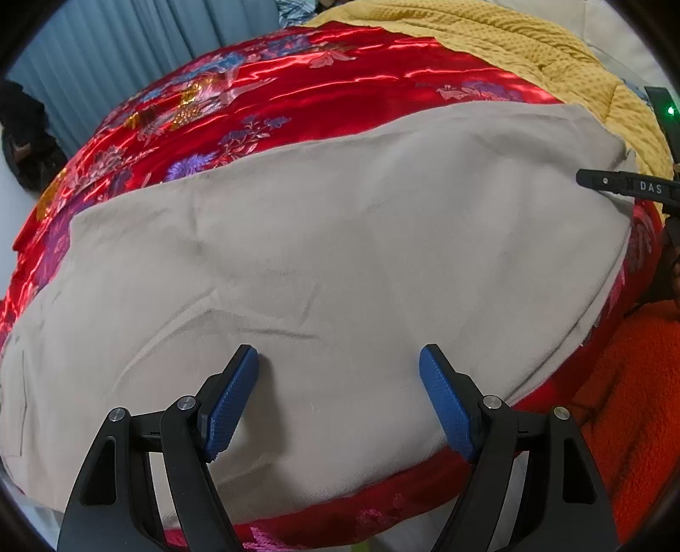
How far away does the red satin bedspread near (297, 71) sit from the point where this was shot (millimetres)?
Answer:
Estimated at 339 millimetres.
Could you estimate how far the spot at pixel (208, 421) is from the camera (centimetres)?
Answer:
Close to 6.3 centimetres.
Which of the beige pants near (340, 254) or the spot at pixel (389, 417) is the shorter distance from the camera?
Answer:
The spot at pixel (389, 417) sits closer.
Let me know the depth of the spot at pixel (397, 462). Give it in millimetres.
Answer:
I'd estimate 84 millimetres.
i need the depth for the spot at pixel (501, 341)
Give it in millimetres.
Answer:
Roughly 101 millimetres from the viewpoint.
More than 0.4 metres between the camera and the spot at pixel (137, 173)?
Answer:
no
